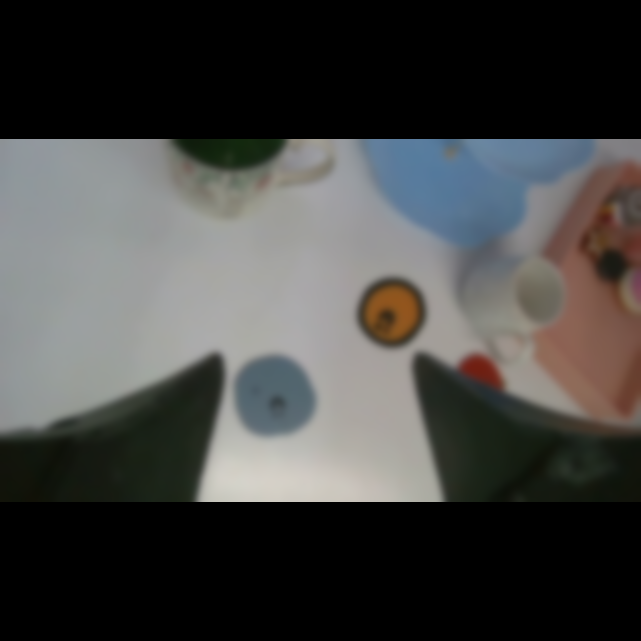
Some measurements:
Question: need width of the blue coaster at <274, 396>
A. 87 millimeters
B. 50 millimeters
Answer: A

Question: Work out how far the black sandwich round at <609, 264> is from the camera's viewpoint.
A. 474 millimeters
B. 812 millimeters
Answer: A

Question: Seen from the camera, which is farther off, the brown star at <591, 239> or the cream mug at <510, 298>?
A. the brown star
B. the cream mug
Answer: A

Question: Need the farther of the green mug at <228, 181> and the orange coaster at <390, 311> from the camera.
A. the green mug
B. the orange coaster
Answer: B

